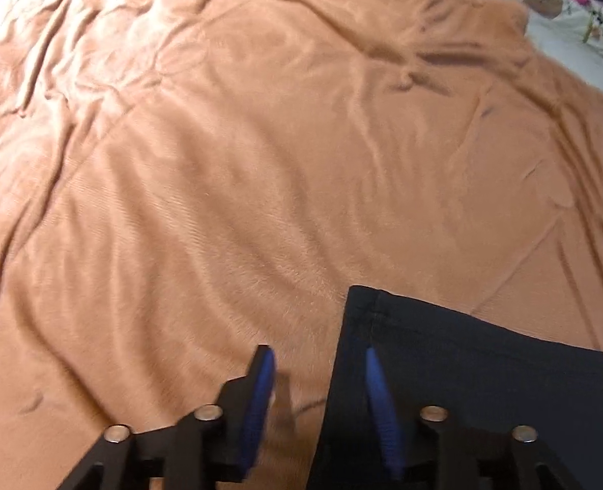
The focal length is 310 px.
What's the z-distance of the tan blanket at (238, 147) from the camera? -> About 21.3 cm.
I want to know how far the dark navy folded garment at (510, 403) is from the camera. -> About 12.6 cm.
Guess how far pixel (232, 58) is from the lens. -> About 25.8 cm.
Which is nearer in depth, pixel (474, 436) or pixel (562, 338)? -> Pixel (474, 436).
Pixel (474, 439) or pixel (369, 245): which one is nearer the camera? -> Pixel (474, 439).
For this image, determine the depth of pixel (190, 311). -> About 15.8 cm.
